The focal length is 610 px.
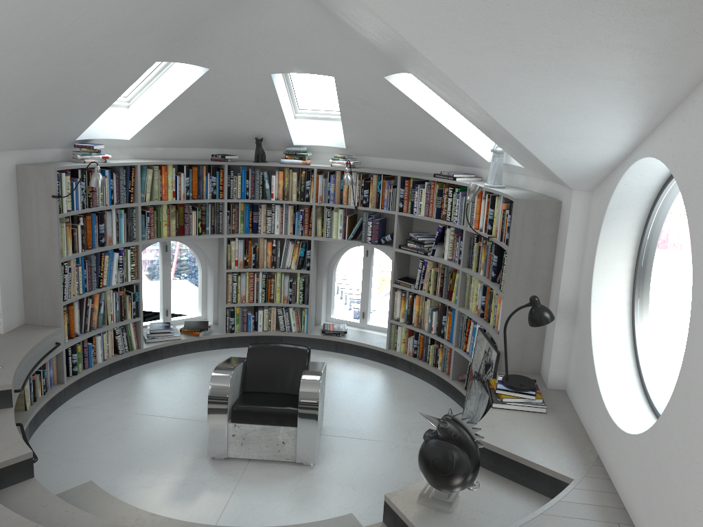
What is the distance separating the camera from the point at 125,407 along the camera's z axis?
5.30 metres

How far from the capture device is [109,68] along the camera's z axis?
4.35 meters

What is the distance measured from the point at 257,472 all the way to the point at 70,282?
7.70 ft

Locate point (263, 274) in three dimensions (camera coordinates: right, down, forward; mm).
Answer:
(-962, 318, 6690)

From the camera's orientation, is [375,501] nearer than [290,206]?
Yes

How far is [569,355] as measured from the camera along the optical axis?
444cm

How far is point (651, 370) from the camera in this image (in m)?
15.4

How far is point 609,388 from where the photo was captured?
370cm

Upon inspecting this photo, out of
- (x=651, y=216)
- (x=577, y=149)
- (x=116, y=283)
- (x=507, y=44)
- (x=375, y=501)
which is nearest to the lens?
(x=507, y=44)

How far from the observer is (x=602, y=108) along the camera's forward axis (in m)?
2.95

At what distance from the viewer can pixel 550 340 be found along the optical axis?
4.51 metres

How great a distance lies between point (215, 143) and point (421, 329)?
2.91m

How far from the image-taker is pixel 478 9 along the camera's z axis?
2.27 metres

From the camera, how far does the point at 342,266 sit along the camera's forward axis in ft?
96.4

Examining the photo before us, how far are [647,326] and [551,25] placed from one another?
1528 cm

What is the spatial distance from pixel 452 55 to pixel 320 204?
13.1 feet

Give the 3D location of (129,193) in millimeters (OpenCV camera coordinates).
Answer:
(-2113, -489, 5791)

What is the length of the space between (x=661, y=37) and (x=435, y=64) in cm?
89

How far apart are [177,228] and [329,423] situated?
101 inches

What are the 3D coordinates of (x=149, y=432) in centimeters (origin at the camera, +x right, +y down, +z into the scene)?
(-163, 151, 492)

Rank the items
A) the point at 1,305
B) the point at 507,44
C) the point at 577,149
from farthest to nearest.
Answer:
the point at 1,305, the point at 577,149, the point at 507,44

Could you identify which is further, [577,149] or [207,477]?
[207,477]

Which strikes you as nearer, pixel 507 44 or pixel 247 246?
pixel 507 44
